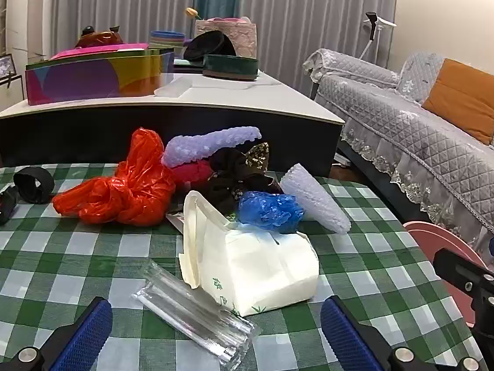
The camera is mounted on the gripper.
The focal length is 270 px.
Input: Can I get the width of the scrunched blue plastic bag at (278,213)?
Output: 3.3cm
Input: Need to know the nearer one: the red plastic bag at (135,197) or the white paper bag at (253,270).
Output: the white paper bag
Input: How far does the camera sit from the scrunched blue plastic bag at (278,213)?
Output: 23.7cm
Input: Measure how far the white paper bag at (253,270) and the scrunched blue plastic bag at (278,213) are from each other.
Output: 5.5cm
